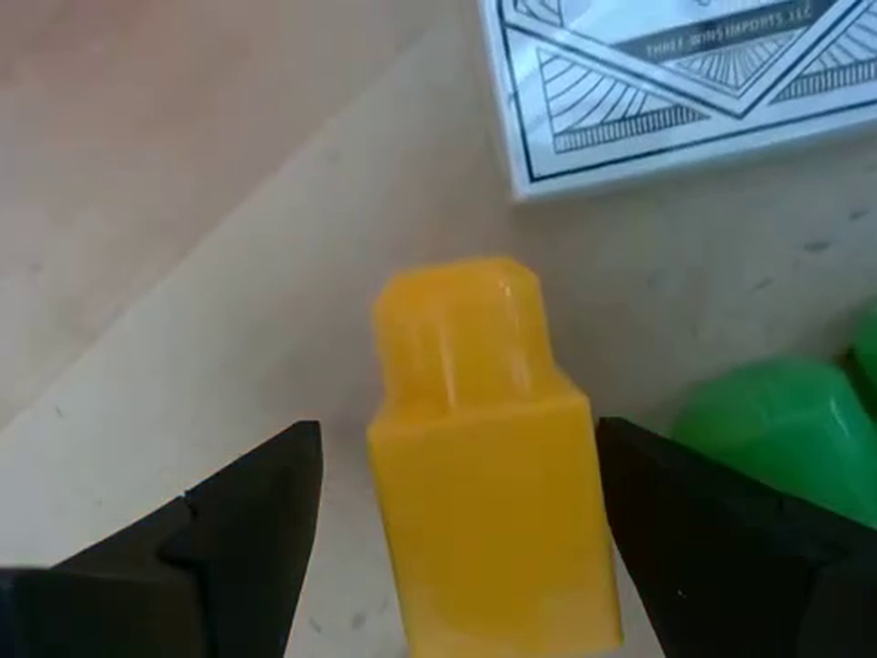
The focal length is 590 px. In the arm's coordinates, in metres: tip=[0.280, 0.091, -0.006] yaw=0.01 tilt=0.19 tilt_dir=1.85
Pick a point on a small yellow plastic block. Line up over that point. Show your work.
Small yellow plastic block: at (481, 430)
Where the gripper would land: (454, 438)
Gap right in the picture ≈ 0.003 m
Gap up in the picture ≈ 0.012 m
Picture right, in the arm's axes = (cos(yaw), sin(yaw)) = (cos(0.01), sin(0.01)) = (1.000, 0.010)
Picture up, in the arm's axes = (-sin(yaw), cos(yaw)) = (-0.010, 1.000)
Move = gap right * picture right + gap up * picture up = 0.003 * (1.000, 0.010) + 0.012 * (-0.010, 1.000) = (0.003, 0.012) m
Target = tip + move = (0.280, 0.091) + (0.003, 0.012) = (0.283, 0.103) m
Length of the move = sqrt(0.003^2 + 0.012^2) = 0.012 m
Lined up to begin with (within 0.02 m)? 0.012 < 0.02, so yes
